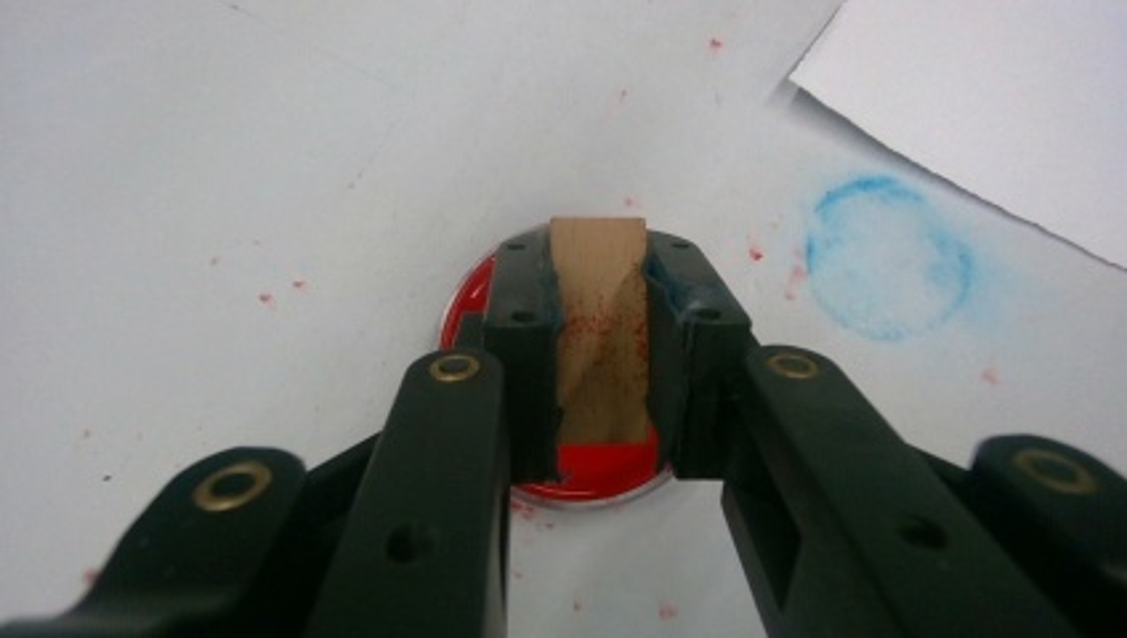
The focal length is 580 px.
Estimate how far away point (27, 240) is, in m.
0.20
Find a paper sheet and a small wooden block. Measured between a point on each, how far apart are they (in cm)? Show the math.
Paper sheet: pixel (979, 83), depth ≈ 17.3 cm
Small wooden block: pixel (596, 245), depth ≈ 10.4 cm
Offset in the image plane ≈ 13.3 cm
Depth offset = 17.3 − 10.4 = 6.9 cm
Straight-line distance = √(offset in the image plane² + depth offset²) = √(13.3² + 6.9²) = 15.0 cm
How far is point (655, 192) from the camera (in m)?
0.18
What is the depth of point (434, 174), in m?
0.19
